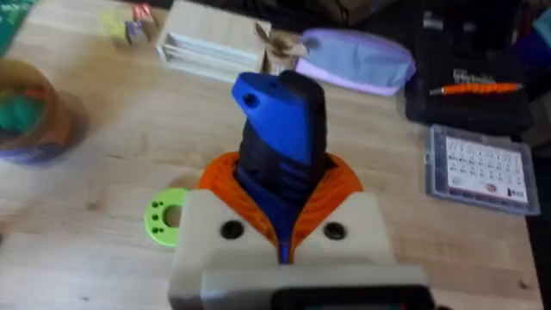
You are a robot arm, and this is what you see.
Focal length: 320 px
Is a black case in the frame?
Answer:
yep
